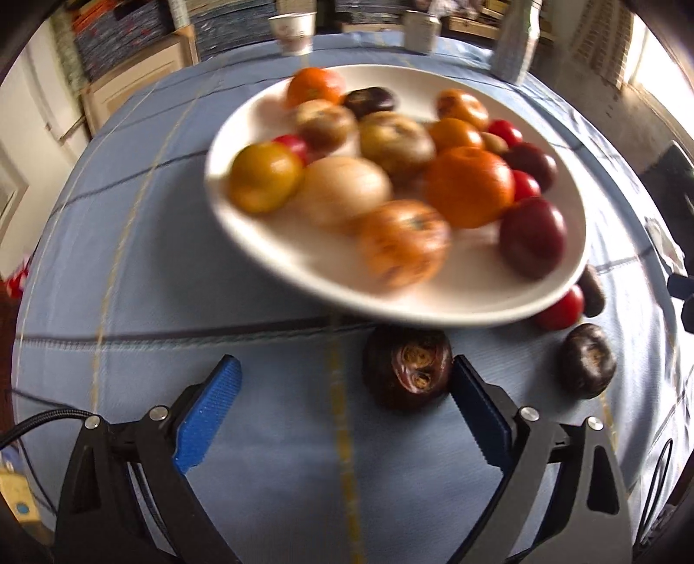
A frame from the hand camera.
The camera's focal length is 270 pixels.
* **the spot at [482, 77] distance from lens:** 12 in
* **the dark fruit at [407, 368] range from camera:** 4 in
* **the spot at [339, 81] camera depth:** 6 in
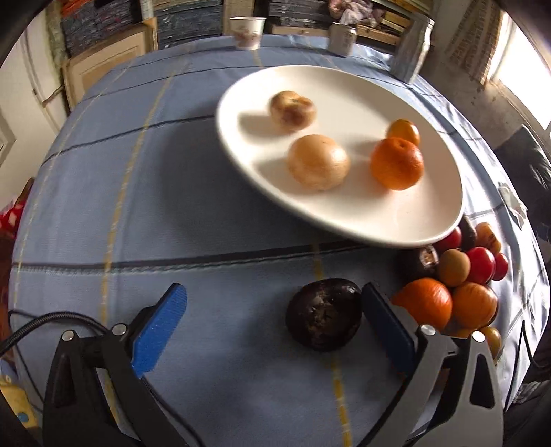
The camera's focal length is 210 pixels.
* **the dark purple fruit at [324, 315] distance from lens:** 4 in
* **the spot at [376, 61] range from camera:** 16 in
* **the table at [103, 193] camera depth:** 6 in
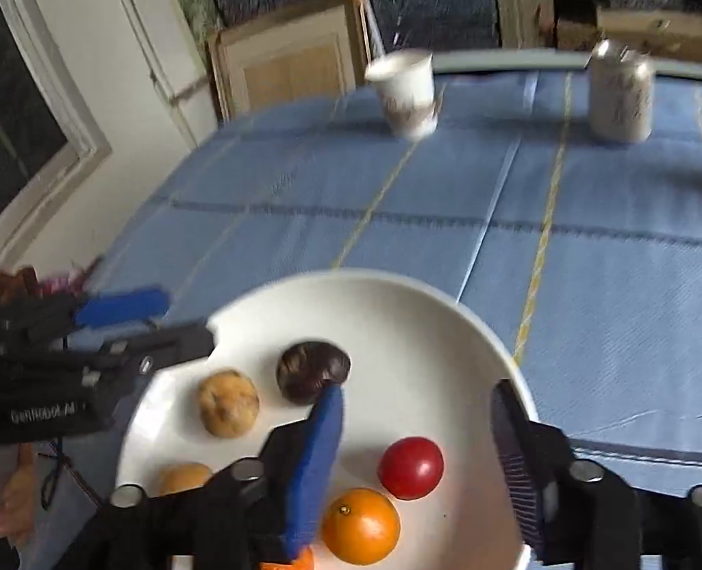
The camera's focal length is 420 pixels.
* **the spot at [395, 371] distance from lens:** 10 in
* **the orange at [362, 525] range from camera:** 6 in
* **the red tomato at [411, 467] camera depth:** 7 in
